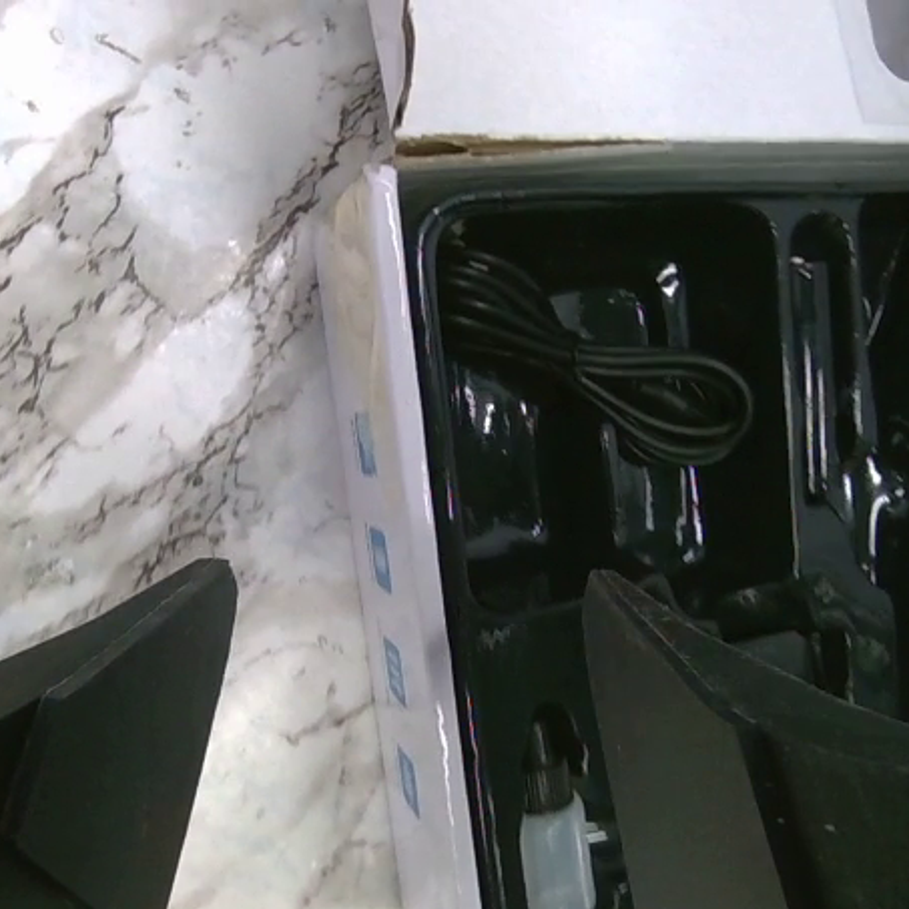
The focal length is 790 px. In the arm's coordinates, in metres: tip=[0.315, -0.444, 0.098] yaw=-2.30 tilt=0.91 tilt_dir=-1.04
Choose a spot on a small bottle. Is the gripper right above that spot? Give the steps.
Small bottle: pixel (552, 833)
Spot straight below the gripper: (311, 551)
Error right in the picture ≈ 0.050 m
Error up in the picture ≈ -0.068 m
Picture right, in the arm's axes = (cos(yaw), sin(yaw)) = (cos(-2.30), sin(-2.30)) = (-0.666, -0.746)
Picture up, in the arm's axes = (-sin(yaw), cos(yaw)) = (0.746, -0.666)
Move = error right · picture right + error up · picture up = 0.050 · (-0.666, -0.746) + (-0.068) · (0.746, -0.666) = (-0.084, 0.008) m
Goal = tip + move = (0.315, -0.444) + (-0.084, 0.008) = (0.231, -0.436) m
Length of the move = √((-0.084)² + 0.008²) = 0.084 m
Lined up (within 0.02 m)? 0.084 ≥ 0.02, so no
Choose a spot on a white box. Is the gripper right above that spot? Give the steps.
White box: pixel (685, 95)
Spot straight below the gripper: (311, 551)
Error right in the picture ≈ 0.076 m
Error up in the picture ≈ 0.113 m
Picture right, in the arm's axes = (cos(yaw), sin(yaw)) = (cos(-2.30), sin(-2.30)) = (-0.666, -0.746)
Picture up, in the arm's axes = (-sin(yaw), cos(yaw)) = (0.746, -0.666)
Move = error right · picture right + error up · picture up = 0.076 · (-0.666, -0.746) + 0.113 · (0.746, -0.666) = (0.034, -0.132) m
Goal = tip + move = (0.315, -0.444) + (0.034, -0.132) = (0.349, -0.576) m
Length of the move = √(0.034² + (-0.132)²) = 0.136 m
Lined up (within 0.02 m)? 0.136 ≥ 0.02, so no
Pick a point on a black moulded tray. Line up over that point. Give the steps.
Black moulded tray: pixel (885, 526)
Spot straight below the gripper: (311, 551)
Error right in the picture ≈ 0.180 m
Error up in the picture ≈ 0.004 m
Picture right, in the arm's axes = (cos(yaw), sin(yaw)) = (cos(-2.30), sin(-2.30)) = (-0.666, -0.746)
Picture up, in the arm's axes = (-sin(yaw), cos(yaw)) = (0.746, -0.666)
Move = error right · picture right + error up · picture up = 0.180 · (-0.666, -0.746) + 0.004 · (0.746, -0.666) = (-0.117, -0.137) m
Goal = tip + move = (0.315, -0.444) + (-0.117, -0.137) = (0.198, -0.581) m
Length of the move = √((-0.117)² + (-0.137)²) = 0.180 m
Lined up already (within 0.02 m)? 0.180 ≥ 0.02, so no
